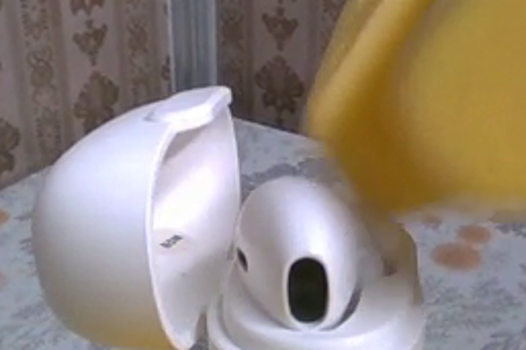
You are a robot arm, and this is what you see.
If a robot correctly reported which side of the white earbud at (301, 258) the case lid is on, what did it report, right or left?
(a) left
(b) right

(a)

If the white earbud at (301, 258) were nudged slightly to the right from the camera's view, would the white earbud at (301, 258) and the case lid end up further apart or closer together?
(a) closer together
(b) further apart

(b)

